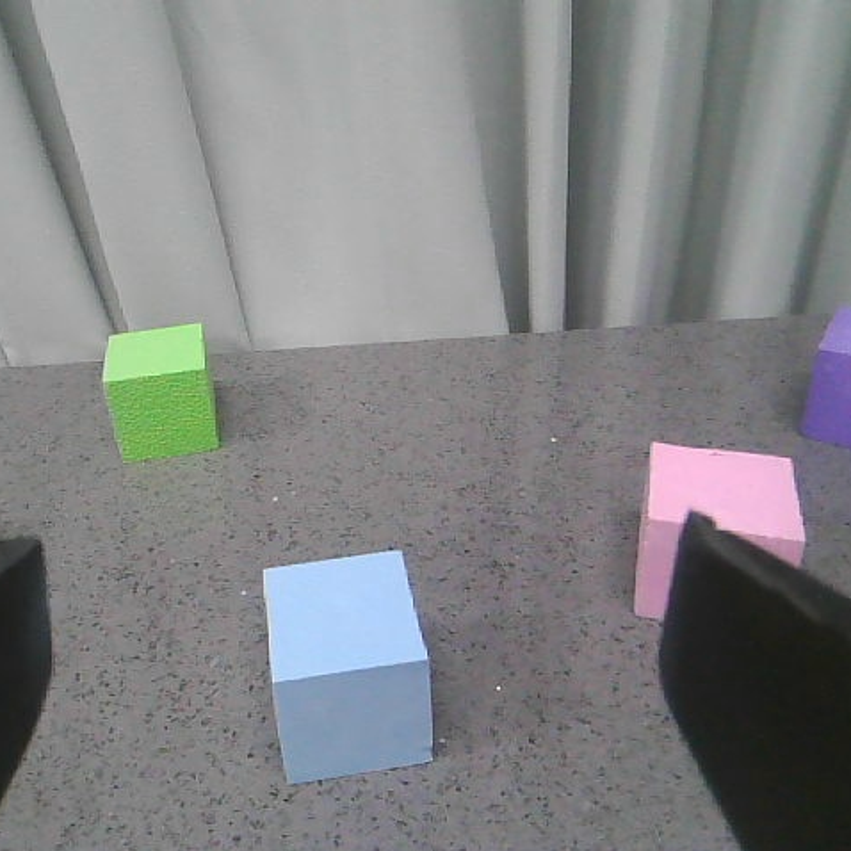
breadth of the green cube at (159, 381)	6.2 cm
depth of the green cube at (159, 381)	51.9 cm
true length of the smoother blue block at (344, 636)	8.4 cm
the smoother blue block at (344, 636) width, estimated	5.7 cm
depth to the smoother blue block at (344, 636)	33.4 cm
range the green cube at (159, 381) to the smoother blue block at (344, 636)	23.8 cm
